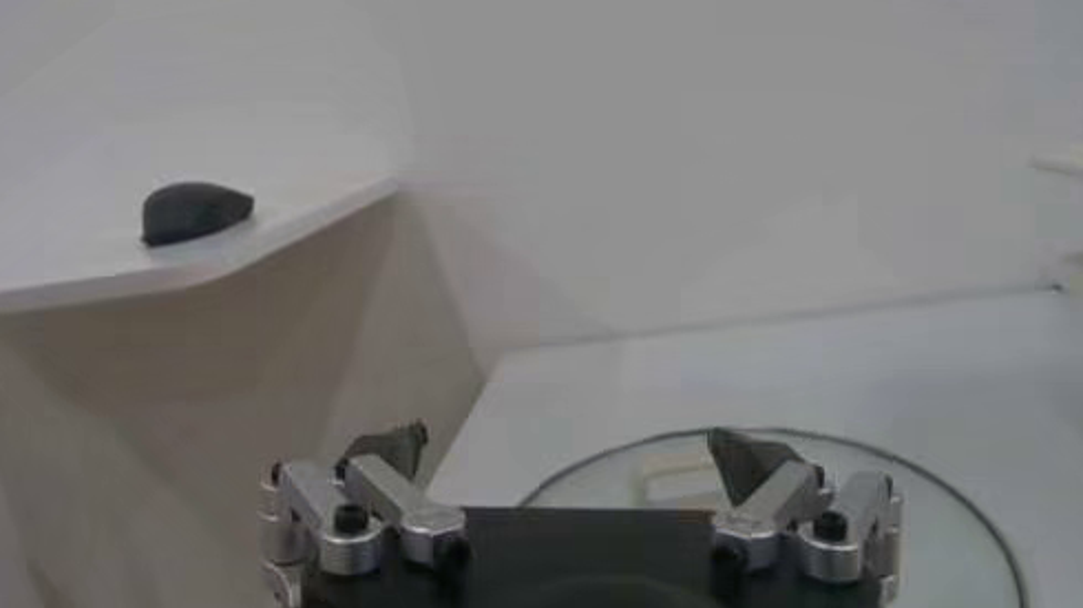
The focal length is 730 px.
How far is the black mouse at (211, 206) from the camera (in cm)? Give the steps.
True span ≈ 8.3 cm
Edges: (143, 220), (251, 198)
Span in the image = √((251 - 143)² + (220 - 198)²) = 110 px
Distance from the camera = focal length · true span / span in the image = 730 · 8.3 / 110 = 55.1 cm
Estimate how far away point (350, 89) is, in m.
0.730
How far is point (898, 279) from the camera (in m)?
0.710
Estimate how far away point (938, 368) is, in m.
0.576
